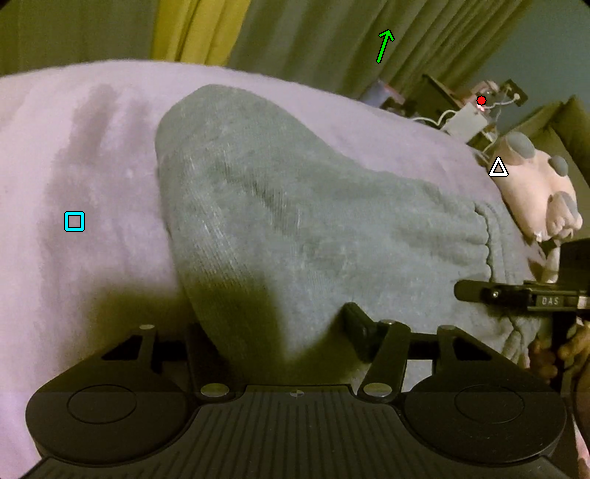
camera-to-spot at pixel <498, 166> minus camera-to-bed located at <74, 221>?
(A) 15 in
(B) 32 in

A

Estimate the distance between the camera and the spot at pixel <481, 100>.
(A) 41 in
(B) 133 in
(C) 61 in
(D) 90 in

A

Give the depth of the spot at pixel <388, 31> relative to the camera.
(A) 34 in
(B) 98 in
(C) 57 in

A

